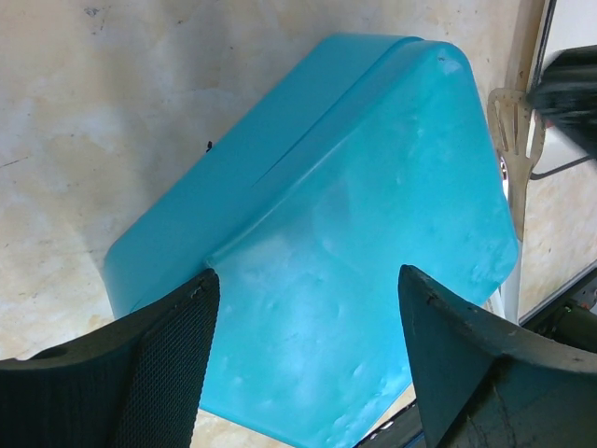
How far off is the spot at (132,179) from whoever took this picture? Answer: 184 mm
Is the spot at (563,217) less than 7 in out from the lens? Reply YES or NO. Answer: NO
